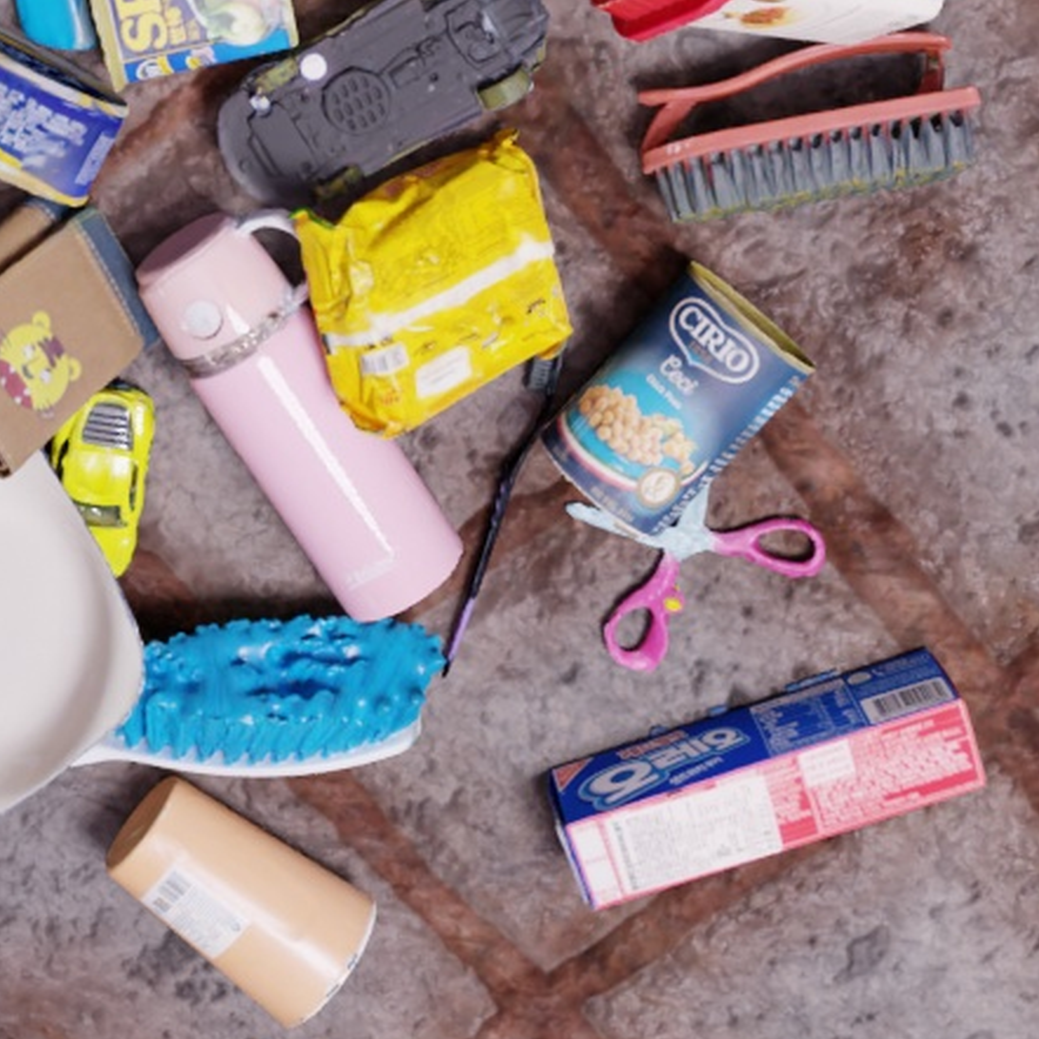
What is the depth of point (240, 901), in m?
1.042
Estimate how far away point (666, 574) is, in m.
1.050
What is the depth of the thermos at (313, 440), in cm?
99.4
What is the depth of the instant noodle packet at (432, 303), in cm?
96.3
